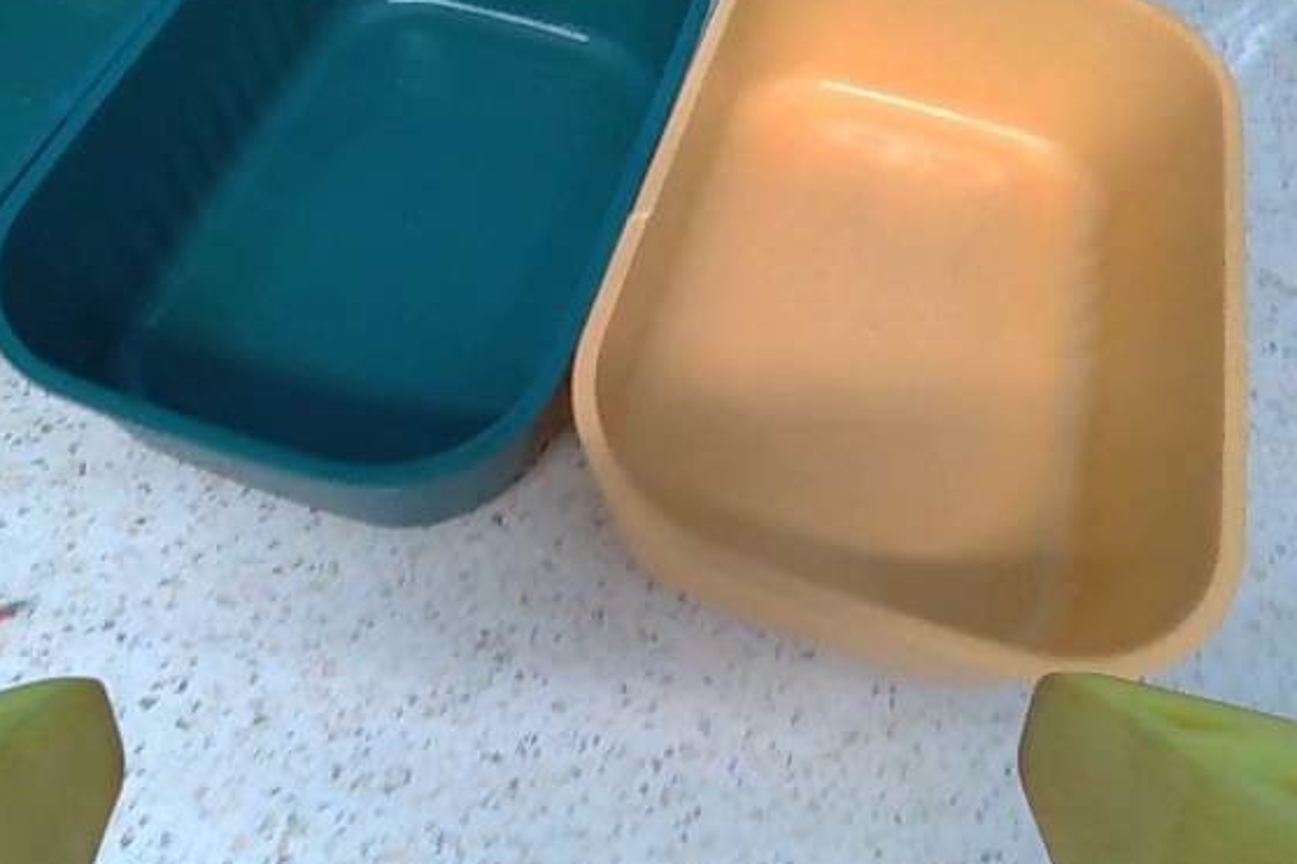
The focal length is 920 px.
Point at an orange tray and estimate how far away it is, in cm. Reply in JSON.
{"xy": [911, 376], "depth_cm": 30.2}
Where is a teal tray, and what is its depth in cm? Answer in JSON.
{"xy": [336, 201], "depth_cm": 33.2}
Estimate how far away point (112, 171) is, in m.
0.280
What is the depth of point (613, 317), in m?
0.240
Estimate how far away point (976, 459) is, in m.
0.288
